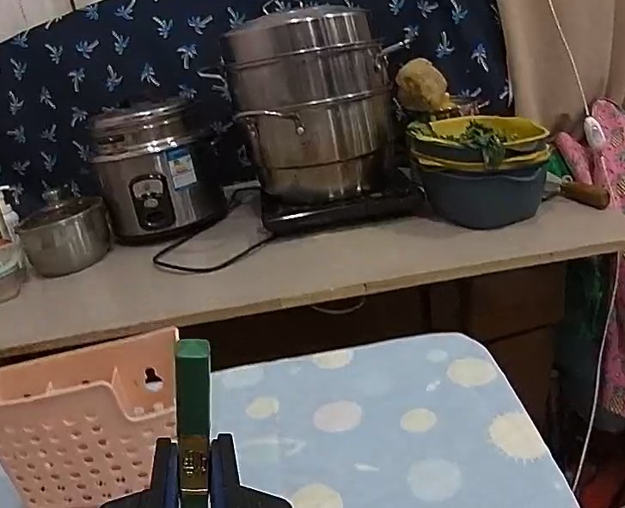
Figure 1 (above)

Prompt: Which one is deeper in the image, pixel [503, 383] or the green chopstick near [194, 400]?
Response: Between the green chopstick near [194, 400] and pixel [503, 383], the more distant from the lens is pixel [503, 383].

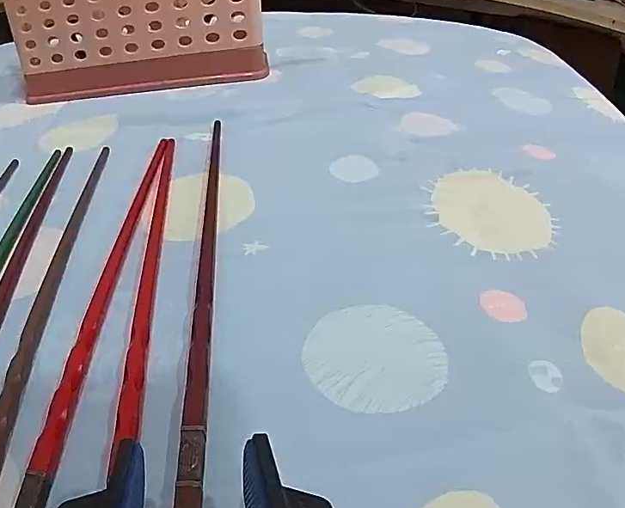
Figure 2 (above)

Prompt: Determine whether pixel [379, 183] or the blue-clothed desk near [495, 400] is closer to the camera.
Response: In the depth comparison of pixel [379, 183] and the blue-clothed desk near [495, 400], the closer one is the blue-clothed desk near [495, 400].

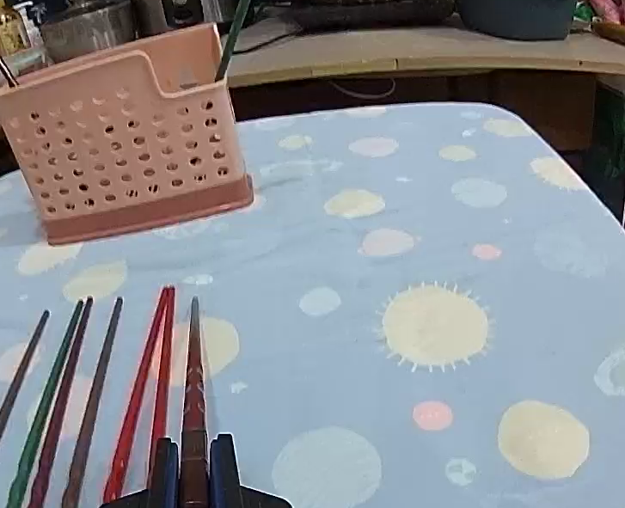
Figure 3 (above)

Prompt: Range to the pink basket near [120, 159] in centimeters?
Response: The pink basket near [120, 159] appears at a camera distance of 40.0 centimeters.

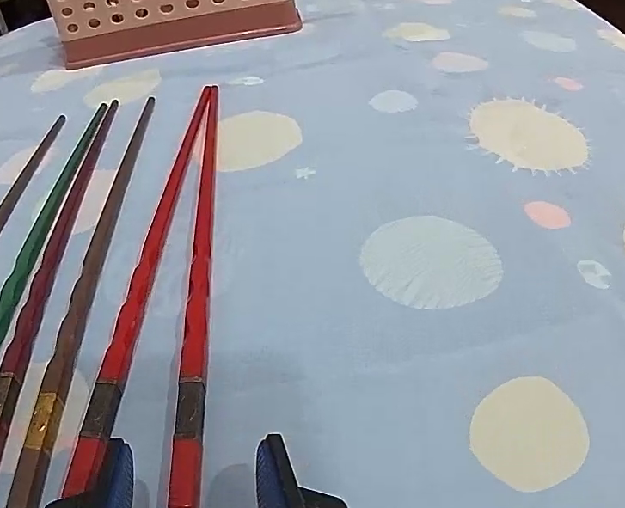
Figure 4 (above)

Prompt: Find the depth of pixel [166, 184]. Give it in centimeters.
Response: The z-distance from the camera to pixel [166, 184] is 22.4 centimeters.

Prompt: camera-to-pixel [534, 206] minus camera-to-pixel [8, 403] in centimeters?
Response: The front-to-back separation from pixel [8, 403] back to pixel [534, 206] is 6.2 centimeters.

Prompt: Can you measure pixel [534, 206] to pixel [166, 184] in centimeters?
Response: The segment joining pixel [534, 206] and pixel [166, 184] has a length of 15.5 centimeters.

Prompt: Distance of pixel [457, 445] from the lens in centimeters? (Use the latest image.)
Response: The picture puts pixel [457, 445] at a depth of 13.1 centimeters.

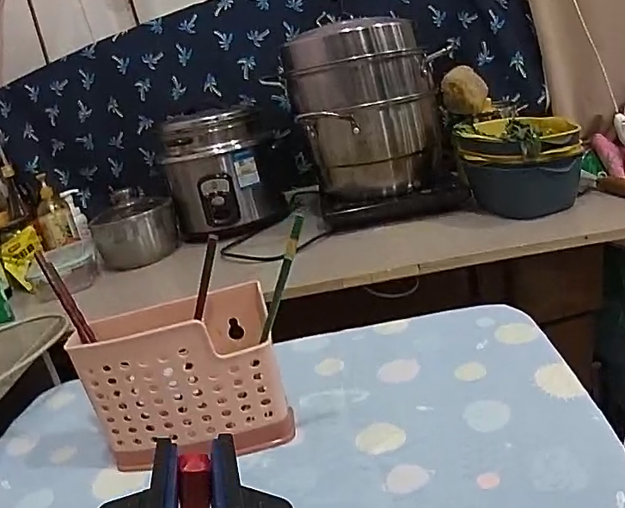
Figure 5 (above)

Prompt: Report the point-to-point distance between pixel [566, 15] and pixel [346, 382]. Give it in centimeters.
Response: Pixel [566, 15] and pixel [346, 382] are 101.9 centimeters apart.

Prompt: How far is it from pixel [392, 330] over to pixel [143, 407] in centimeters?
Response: A straight line from pixel [392, 330] to pixel [143, 407] would be 32.5 centimeters long.

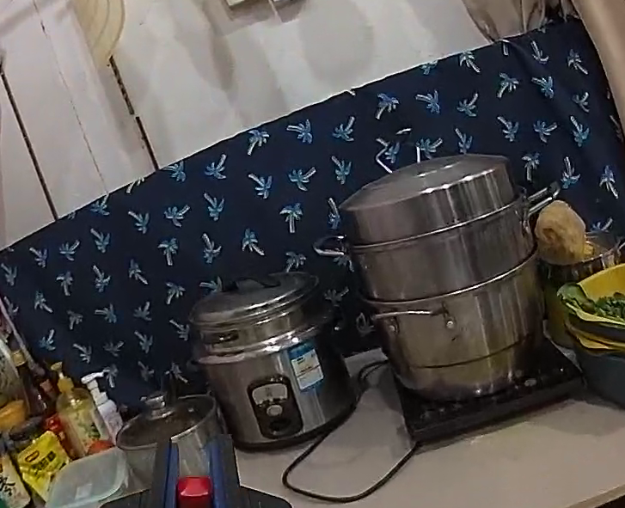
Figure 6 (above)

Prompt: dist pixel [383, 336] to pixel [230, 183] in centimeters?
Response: From pixel [383, 336] to pixel [230, 183] it is 45.7 centimeters.

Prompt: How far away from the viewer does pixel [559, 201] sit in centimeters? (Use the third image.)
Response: The distance from the camera to pixel [559, 201] is 39.6 centimeters.

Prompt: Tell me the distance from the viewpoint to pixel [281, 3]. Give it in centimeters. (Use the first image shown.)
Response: From the lens, pixel [281, 3] is about 110.6 centimeters away.

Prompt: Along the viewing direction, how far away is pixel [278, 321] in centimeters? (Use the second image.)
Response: Pixel [278, 321] sits 18.7 centimeters from the camera.

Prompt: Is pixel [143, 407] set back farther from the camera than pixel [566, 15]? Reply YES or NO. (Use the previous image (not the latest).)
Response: NO

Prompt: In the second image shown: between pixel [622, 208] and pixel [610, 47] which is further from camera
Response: Between pixel [622, 208] and pixel [610, 47], the more distant from the lens is pixel [610, 47].

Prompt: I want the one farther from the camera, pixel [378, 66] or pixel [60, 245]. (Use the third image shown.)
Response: From the camera's viewpoint, the farther of pixel [378, 66] and pixel [60, 245] is pixel [378, 66].

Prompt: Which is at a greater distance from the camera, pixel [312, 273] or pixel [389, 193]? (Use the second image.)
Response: Between pixel [312, 273] and pixel [389, 193], the object deeper in the scene is pixel [389, 193].

